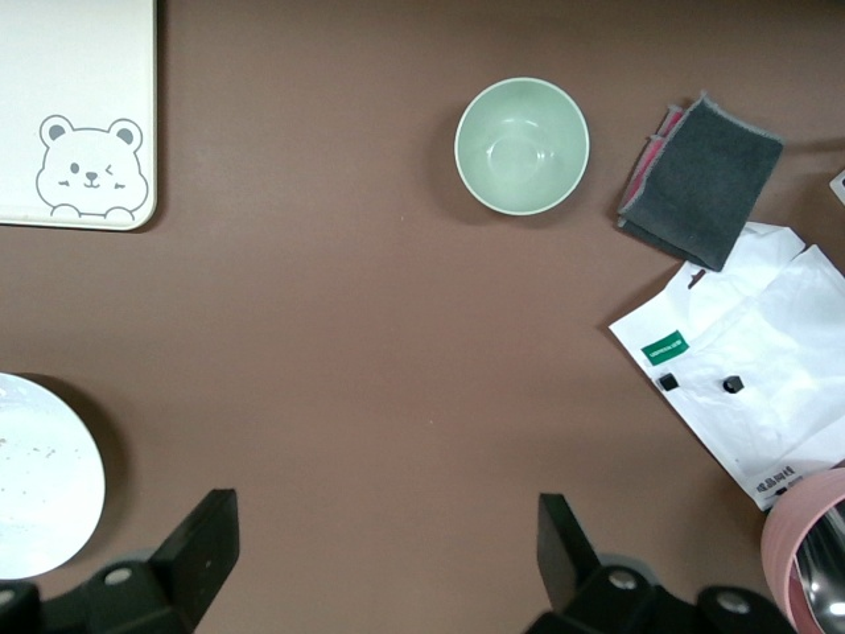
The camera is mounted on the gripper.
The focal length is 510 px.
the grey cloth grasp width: 4.4 inches
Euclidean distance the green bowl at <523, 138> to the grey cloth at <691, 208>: 7.0 inches
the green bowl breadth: 4.8 inches
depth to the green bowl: 19.5 inches
